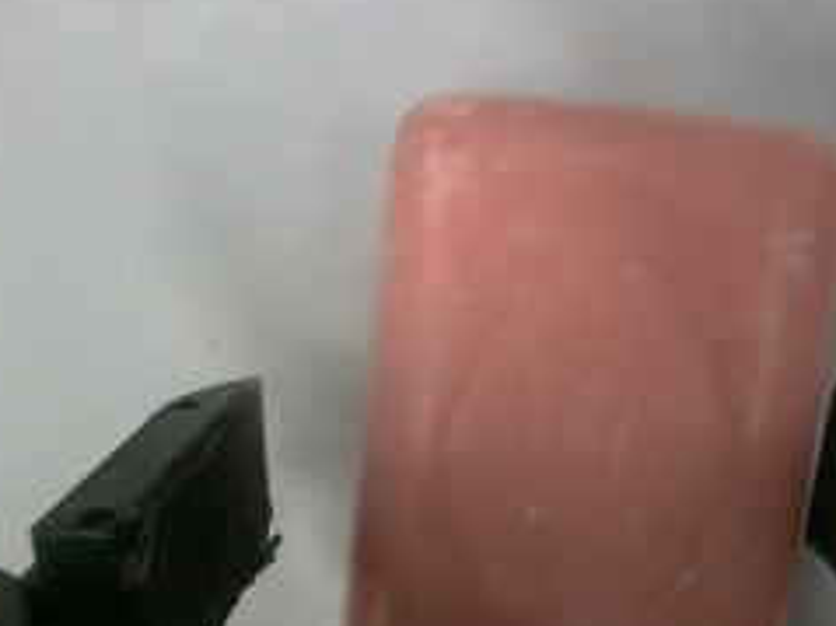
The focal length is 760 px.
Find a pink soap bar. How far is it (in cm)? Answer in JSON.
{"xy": [617, 239], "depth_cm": 8.5}
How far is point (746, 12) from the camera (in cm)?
10.9
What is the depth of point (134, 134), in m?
0.115
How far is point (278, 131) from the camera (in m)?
0.114
